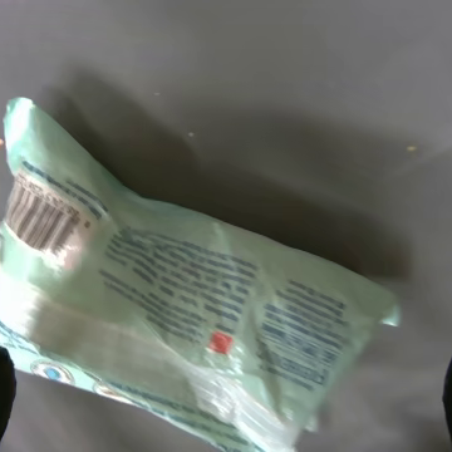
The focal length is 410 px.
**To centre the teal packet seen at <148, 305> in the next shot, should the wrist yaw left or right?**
left

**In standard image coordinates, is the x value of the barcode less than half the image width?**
yes

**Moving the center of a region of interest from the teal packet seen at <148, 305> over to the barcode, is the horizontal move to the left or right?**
left

